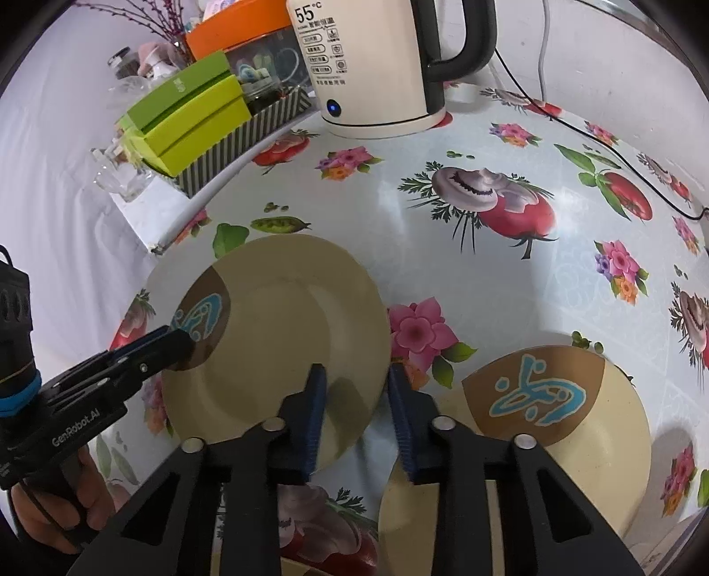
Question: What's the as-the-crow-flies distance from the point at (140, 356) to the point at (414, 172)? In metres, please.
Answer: 0.234

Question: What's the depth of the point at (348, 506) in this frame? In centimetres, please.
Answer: 10.7

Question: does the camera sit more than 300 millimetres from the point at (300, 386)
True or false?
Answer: false

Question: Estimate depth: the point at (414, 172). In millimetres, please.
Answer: 200

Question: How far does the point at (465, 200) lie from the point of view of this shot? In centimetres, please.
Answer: 17.5

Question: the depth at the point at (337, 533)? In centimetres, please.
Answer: 10.0

